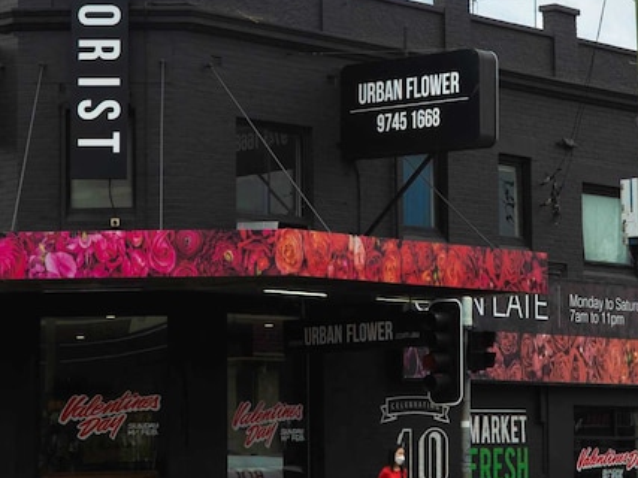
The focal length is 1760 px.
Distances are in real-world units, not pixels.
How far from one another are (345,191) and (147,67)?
3.65 meters

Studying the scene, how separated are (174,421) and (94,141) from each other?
157 inches

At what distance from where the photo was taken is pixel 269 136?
81.5ft

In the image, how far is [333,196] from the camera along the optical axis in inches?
998

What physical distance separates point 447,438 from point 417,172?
4469mm

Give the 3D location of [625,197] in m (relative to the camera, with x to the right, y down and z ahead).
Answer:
(4.31, -0.58, 24.72)

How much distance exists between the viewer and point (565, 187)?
29155mm

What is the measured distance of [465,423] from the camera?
75.5 ft

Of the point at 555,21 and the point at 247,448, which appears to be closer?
the point at 247,448

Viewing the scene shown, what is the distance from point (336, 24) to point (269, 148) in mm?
2298

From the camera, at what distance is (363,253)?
872 inches

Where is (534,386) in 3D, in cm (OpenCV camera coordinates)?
(348, 238, 2838)

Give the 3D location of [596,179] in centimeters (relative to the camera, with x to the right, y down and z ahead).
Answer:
(471, -100, 2978)

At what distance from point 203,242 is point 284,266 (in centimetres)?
105

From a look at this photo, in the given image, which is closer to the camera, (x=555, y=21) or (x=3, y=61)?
(x=3, y=61)

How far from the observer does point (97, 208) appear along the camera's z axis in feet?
77.6

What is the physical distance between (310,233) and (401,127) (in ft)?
11.7

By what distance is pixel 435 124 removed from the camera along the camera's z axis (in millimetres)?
23848

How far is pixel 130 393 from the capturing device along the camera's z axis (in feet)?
79.2

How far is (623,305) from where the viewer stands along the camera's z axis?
29974mm
